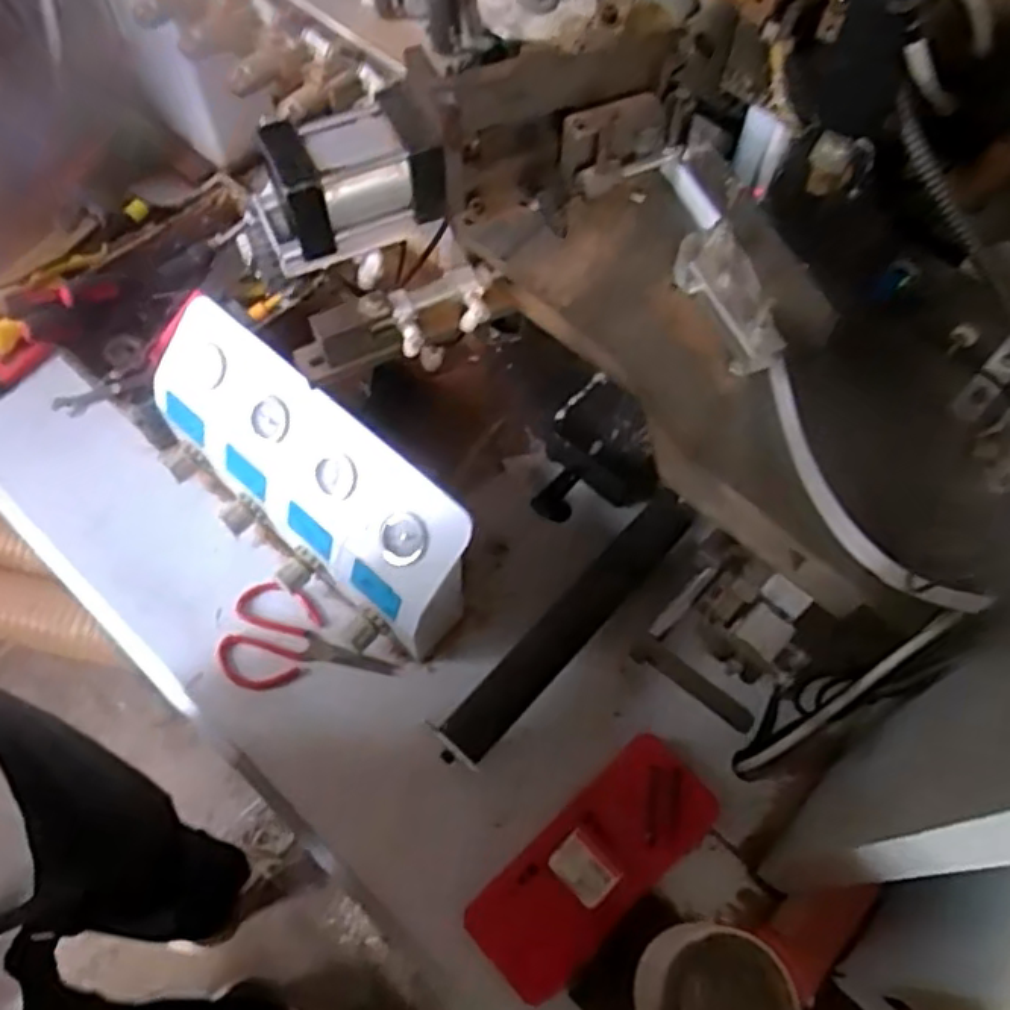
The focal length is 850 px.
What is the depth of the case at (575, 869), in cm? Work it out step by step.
Opposite edges: (494, 967), (693, 771)
Real size ≈ 24.4 cm
Size in the image = √((693 - 494)² + (967 - 771)²) = 279 px
Depth = focal length · real size / size in the image = 850 · 24.4 / 279 = 74.3 cm
